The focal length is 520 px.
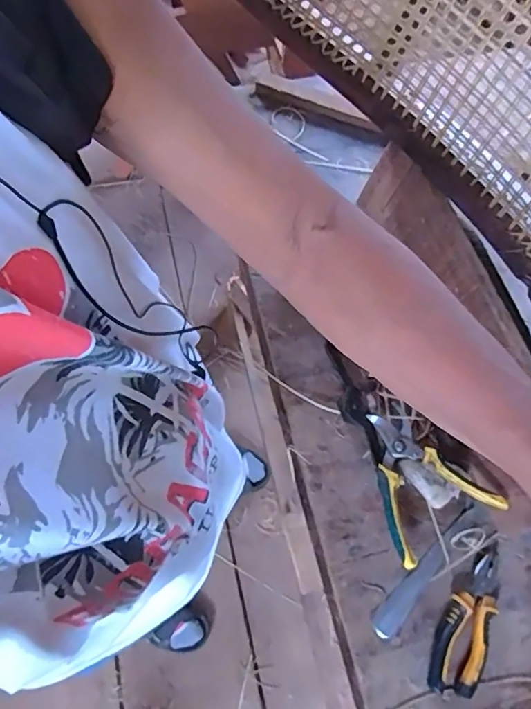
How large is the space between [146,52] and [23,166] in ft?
0.276

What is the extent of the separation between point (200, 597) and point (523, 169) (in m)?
1.092

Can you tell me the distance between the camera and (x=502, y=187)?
60.7 centimetres

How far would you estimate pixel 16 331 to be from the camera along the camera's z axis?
226 mm

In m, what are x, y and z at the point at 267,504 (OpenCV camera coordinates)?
(0.006, 0.377, 1.316)

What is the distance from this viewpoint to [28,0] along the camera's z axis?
0.193 meters

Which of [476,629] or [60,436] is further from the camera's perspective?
[476,629]

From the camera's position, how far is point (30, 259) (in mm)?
229

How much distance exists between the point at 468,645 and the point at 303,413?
1.057 feet

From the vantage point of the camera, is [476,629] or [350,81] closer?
[476,629]

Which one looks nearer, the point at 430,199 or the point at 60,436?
the point at 60,436

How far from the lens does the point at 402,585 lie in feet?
2.010

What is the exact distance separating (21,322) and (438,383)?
0.750ft

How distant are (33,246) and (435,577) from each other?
1.893 ft

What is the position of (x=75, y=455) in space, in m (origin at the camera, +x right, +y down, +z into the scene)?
(-0.106, 0.056, 0.292)

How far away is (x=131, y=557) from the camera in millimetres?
354

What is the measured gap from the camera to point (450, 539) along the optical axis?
0.628 m

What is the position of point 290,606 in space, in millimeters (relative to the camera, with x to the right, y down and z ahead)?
(58, 593, 1228)

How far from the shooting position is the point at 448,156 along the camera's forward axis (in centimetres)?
64.4

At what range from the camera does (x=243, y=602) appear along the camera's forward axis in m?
1.239

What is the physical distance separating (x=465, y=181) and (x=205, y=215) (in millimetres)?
450

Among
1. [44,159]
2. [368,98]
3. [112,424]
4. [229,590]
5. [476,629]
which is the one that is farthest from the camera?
[229,590]

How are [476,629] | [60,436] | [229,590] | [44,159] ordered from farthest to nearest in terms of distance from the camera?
1. [229,590]
2. [476,629]
3. [60,436]
4. [44,159]
